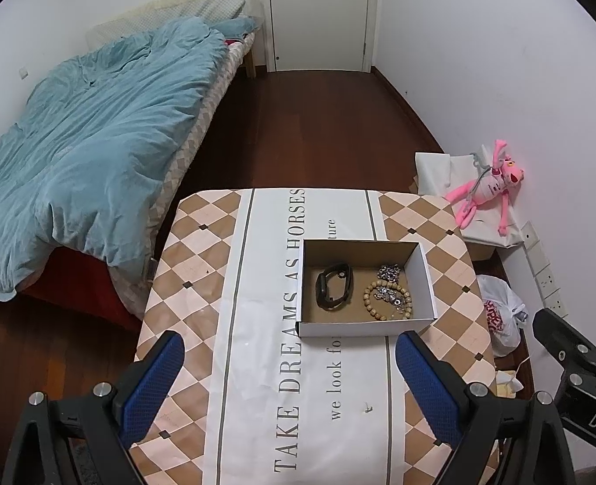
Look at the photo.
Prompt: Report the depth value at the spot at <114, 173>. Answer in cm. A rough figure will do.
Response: About 40cm.

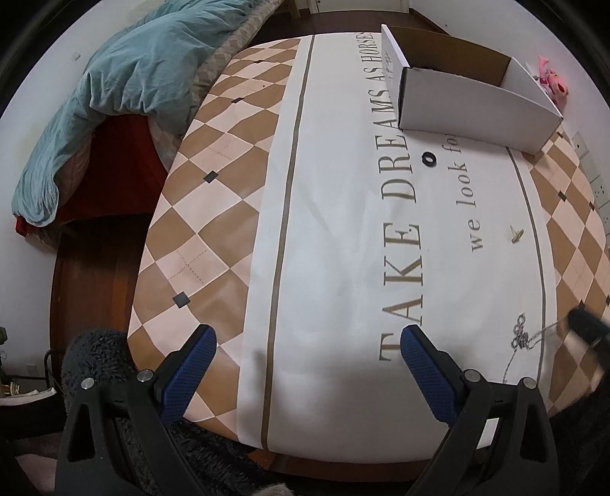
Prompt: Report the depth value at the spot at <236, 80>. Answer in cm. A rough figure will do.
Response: About 26cm.

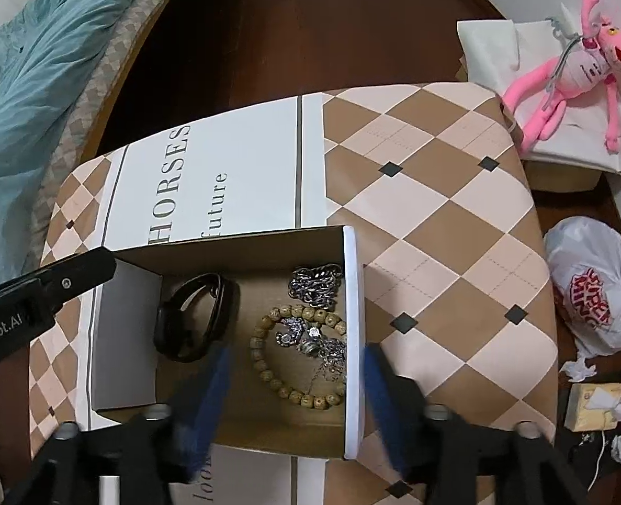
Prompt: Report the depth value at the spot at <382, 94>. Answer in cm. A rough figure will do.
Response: About 28cm.

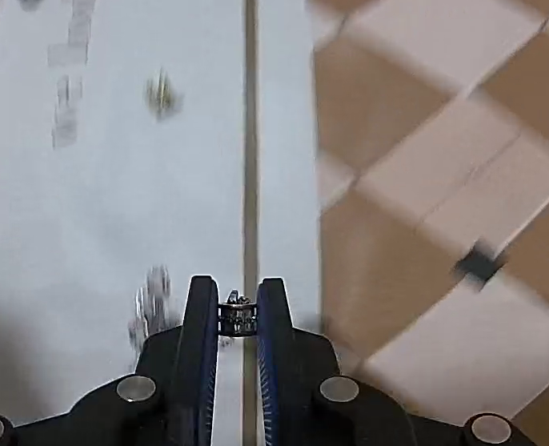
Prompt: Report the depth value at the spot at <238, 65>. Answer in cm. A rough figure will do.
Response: About 18cm.

